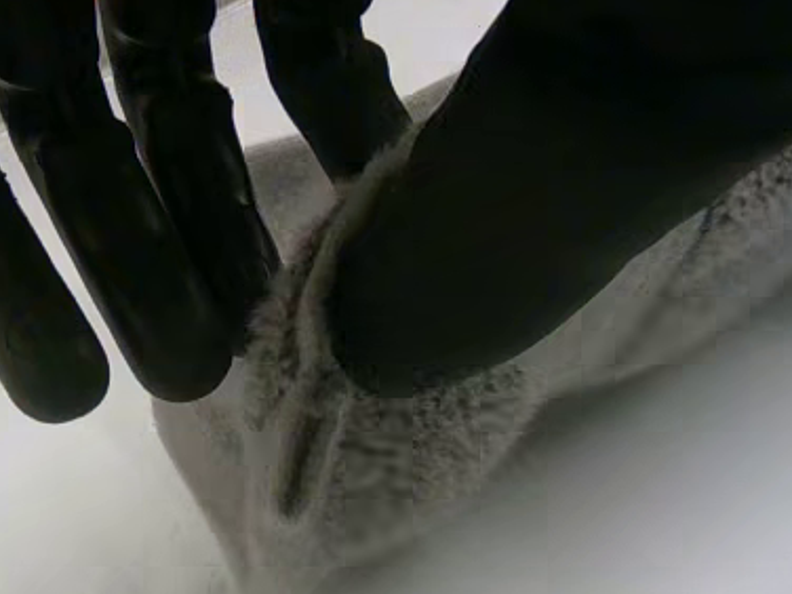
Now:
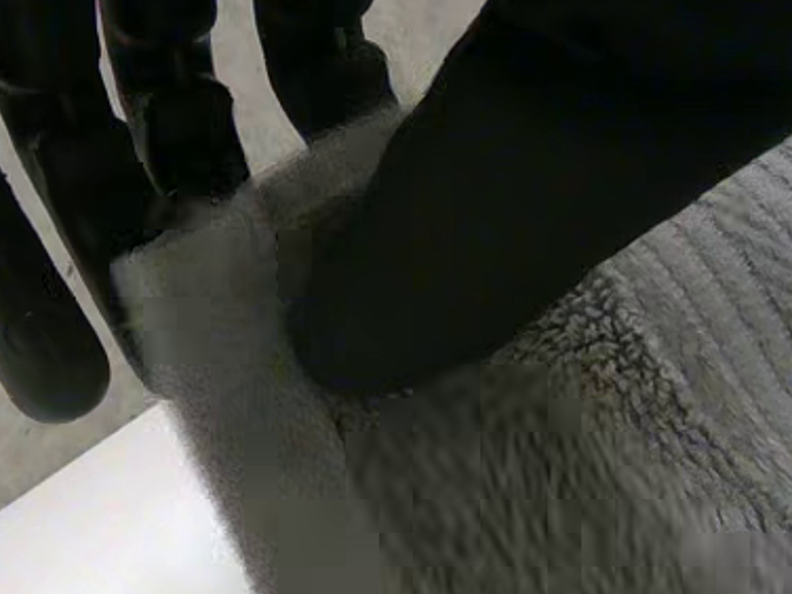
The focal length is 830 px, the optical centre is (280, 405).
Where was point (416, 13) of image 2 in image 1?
out of view
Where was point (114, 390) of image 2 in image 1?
out of view
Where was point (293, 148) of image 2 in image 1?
out of view
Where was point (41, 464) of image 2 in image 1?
out of view
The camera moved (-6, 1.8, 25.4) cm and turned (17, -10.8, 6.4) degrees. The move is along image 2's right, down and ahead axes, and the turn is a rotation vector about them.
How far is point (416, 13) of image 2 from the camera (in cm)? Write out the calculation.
In image 1: out of view, so can't triangulate
Depth by eye ≈ 55.7 cm
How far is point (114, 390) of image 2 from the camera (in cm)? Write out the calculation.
In image 1: out of view, so can't triangulate
Depth by eye ≈ 52.4 cm
